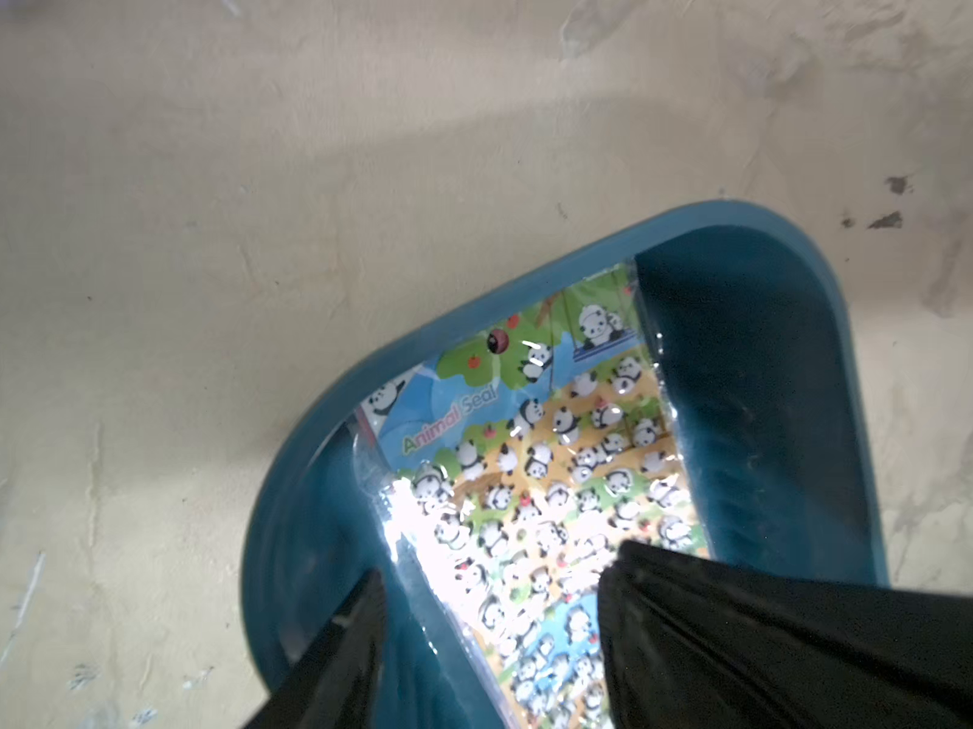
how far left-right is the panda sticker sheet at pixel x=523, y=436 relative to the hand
1.0 centimetres to the right
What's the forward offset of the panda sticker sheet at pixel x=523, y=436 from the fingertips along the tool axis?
Approx. 5.5 centimetres
